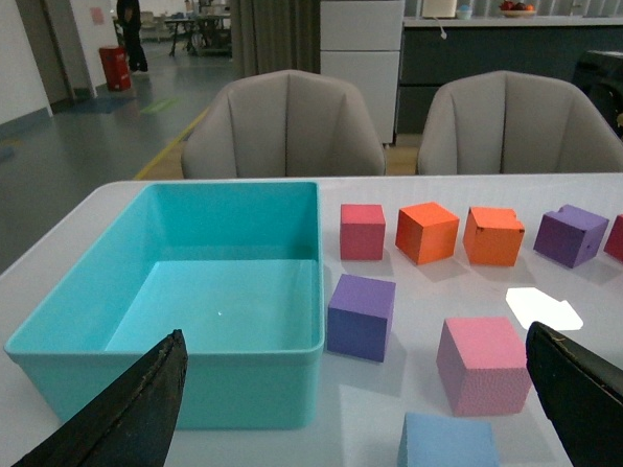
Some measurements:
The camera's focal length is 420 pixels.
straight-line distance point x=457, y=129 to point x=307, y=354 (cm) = 85.0
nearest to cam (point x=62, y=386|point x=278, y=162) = point x=62, y=386
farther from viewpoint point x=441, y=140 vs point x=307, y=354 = point x=441, y=140
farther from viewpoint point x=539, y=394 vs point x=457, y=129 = point x=457, y=129
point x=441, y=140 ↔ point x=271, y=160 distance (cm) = 41.3
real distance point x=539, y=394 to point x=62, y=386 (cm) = 33.5
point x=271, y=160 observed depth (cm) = 105.8
